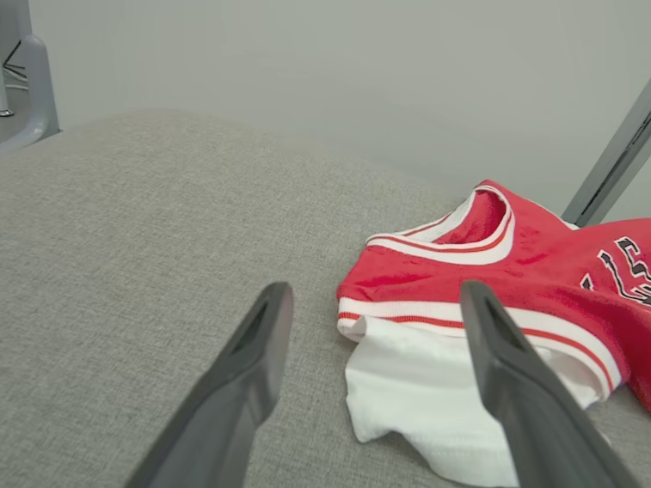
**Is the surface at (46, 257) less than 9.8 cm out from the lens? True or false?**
False

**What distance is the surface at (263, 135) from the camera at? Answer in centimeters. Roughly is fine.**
39 cm

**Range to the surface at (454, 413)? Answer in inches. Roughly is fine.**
7 in

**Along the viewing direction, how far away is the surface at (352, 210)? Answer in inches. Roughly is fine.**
12 in

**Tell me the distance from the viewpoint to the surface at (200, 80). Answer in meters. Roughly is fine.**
0.74 m

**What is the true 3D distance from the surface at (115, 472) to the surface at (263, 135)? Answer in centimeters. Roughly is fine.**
30 cm

